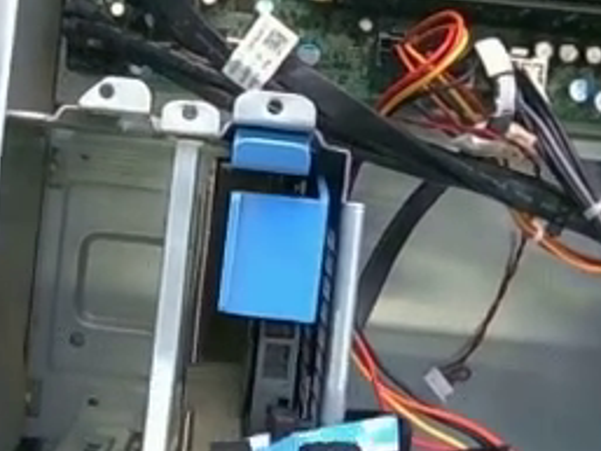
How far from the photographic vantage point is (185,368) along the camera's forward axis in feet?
0.679

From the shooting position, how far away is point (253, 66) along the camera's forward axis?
0.264 m

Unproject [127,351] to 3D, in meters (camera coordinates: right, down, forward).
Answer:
(-0.066, 0.047, 0.354)

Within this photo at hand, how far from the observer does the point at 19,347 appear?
12.88 inches

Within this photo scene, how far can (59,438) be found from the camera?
0.355 meters

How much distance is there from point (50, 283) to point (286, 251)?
17.7 centimetres

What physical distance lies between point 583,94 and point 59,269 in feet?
0.664

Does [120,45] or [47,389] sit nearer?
[120,45]

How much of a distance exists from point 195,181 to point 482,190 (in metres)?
0.117

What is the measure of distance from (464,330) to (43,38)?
190 millimetres

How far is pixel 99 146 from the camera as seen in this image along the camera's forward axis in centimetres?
34.8

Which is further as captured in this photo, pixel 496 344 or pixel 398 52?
pixel 496 344

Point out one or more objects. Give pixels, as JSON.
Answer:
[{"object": "light blue wire connector", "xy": [361, 438]}]

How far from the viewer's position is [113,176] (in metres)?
0.349

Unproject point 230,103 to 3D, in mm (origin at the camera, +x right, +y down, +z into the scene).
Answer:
(-21, -36, 275)

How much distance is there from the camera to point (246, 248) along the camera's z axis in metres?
0.200

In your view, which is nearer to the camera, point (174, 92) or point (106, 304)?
point (174, 92)

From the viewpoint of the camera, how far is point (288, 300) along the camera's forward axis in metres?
0.201
